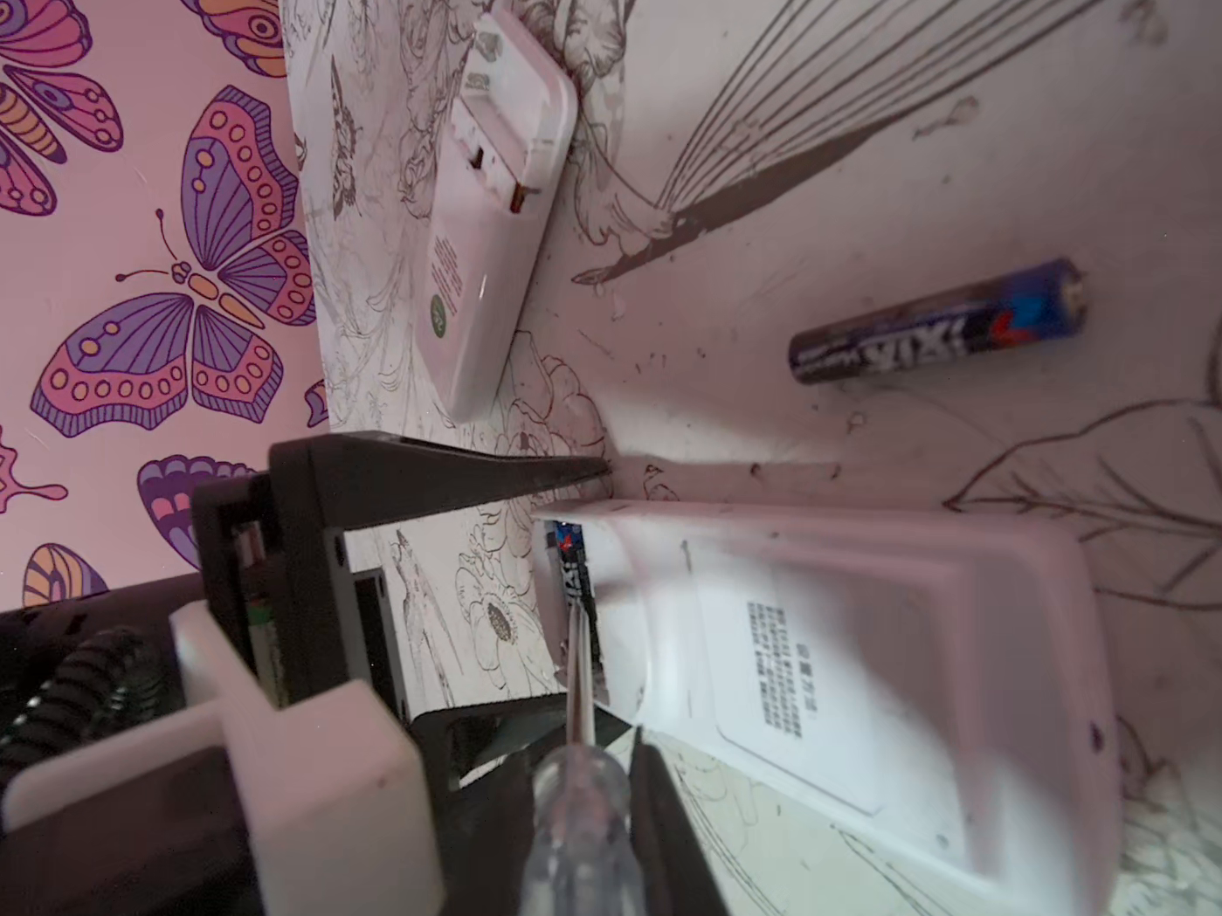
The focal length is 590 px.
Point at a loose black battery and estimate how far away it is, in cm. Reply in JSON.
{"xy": [935, 320], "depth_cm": 9.0}
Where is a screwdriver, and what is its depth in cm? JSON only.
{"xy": [577, 833], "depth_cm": 7.4}
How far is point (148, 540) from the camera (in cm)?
52.3
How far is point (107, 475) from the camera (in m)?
0.50
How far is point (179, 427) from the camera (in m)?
0.52
